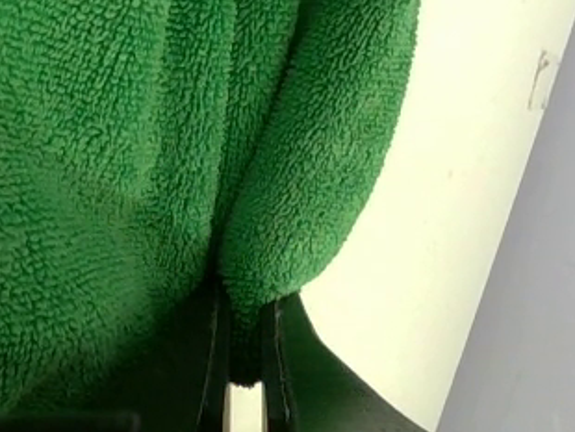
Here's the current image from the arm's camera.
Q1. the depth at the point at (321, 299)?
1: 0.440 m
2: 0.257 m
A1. 2

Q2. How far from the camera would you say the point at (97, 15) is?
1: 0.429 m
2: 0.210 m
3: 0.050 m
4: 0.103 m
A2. 4

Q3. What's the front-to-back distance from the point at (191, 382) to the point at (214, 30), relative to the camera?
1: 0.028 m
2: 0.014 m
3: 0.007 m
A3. 1

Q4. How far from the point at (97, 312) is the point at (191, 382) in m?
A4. 0.025 m

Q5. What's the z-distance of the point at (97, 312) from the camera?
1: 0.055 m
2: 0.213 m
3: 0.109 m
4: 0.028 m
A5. 3

